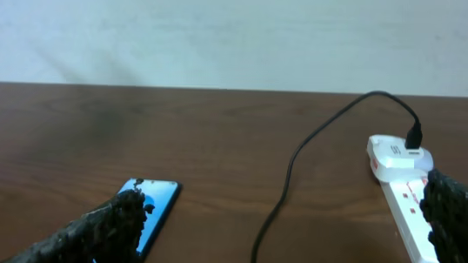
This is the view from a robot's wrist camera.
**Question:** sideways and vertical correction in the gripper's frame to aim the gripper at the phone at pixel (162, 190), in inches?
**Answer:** Move the gripper 5.4in left and 6.7in down.

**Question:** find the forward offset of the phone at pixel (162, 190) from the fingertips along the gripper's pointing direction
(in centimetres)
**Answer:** Roughly 20.2cm ahead of the tips.

